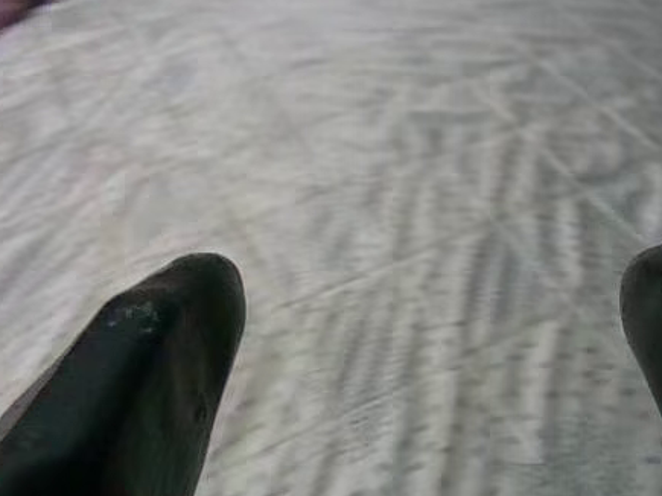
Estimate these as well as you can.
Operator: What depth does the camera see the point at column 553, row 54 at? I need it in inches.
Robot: About 25.7 in from the camera.
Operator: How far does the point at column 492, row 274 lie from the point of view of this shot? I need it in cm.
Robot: About 47.1 cm from the camera.
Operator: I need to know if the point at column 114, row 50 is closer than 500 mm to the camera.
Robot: no
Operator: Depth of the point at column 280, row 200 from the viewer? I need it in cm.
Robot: I'd say 54.5 cm.
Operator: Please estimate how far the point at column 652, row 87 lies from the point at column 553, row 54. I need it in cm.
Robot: Roughly 11.1 cm.
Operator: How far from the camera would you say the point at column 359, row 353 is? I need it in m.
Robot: The camera is 0.438 m from the point at column 359, row 353.
